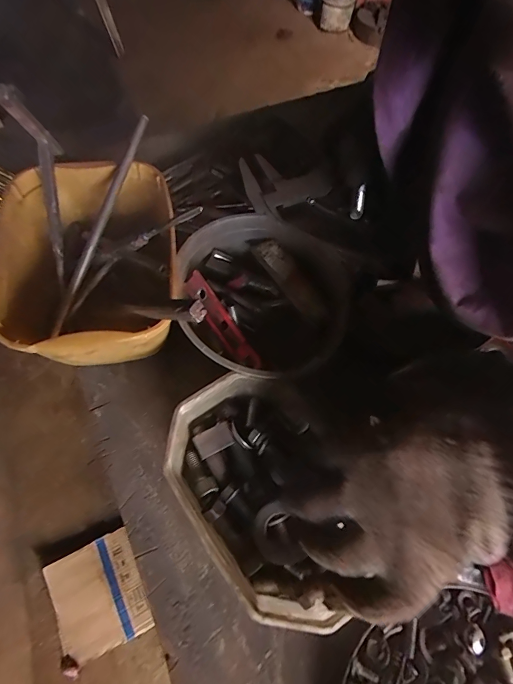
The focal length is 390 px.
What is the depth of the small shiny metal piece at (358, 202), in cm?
36.1
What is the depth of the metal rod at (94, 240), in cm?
37.4
